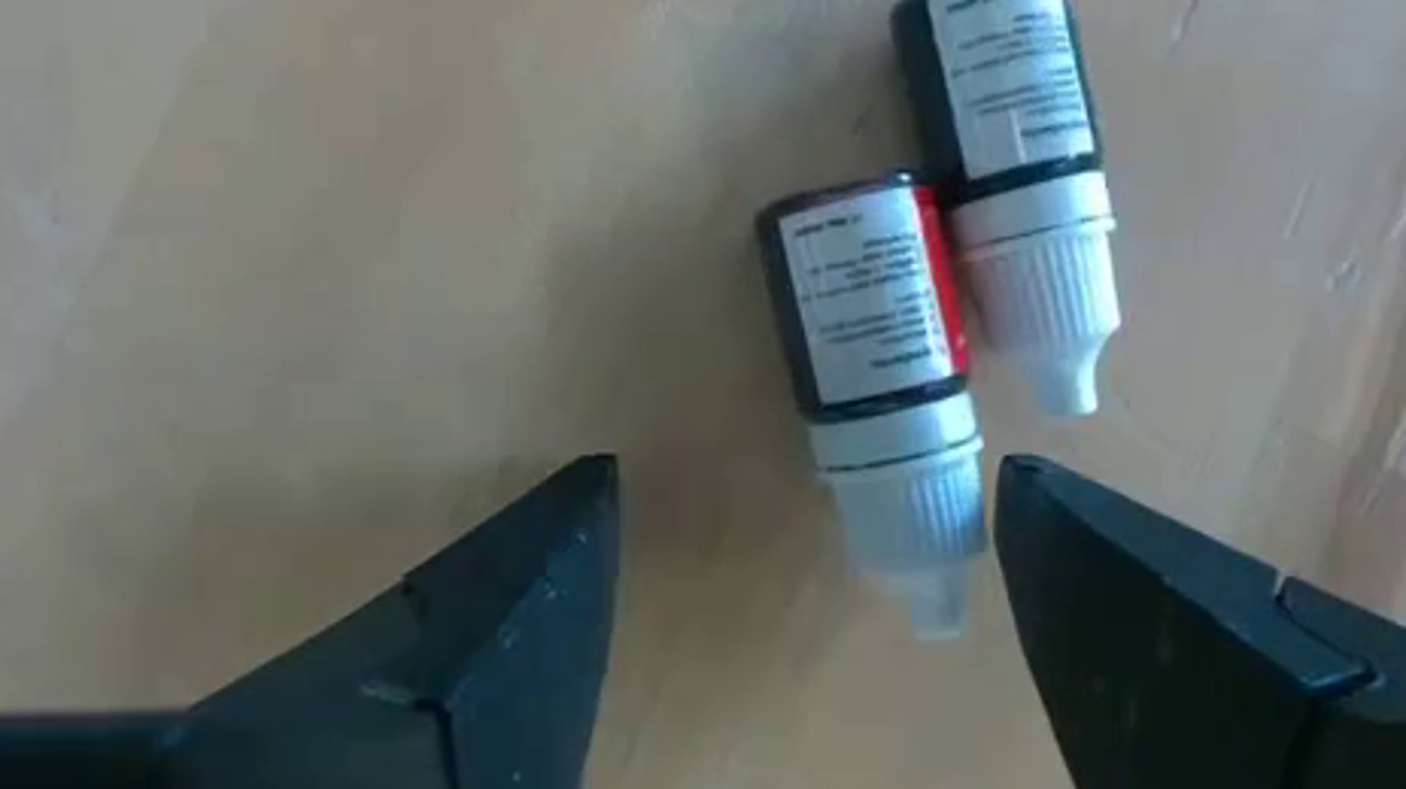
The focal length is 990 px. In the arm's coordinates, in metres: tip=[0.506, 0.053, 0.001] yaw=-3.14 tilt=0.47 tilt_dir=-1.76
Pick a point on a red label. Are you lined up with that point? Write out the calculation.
Red label: pixel (870, 317)
Where the gripper would land: (834, 512)
Offset right in the picture ~ 0.001 m
Offset up in the picture ~ 0.020 m
Picture right, in the arm's axes = (cos(yaw), sin(yaw)) = (cos(-3.14), sin(-3.14)) = (-1.000, -0.002)
Picture up, in the arm's axes = (-sin(yaw), cos(yaw)) = (0.002, -1.000)
Move = offset right * picture right + offset up * picture up = 0.001 * (-1.000, -0.002) + 0.020 * (0.002, -1.000) = (-0.001, -0.020) m
New position = tip + move = (0.506, 0.053) + (-0.001, -0.020) = (0.505, 0.033) m
Distance to move = sqrt((-0.001)**2 + (-0.020)**2) = 0.02002 m
Lined up (within 0.02 m)? 0.02002 >= 0.02, so no
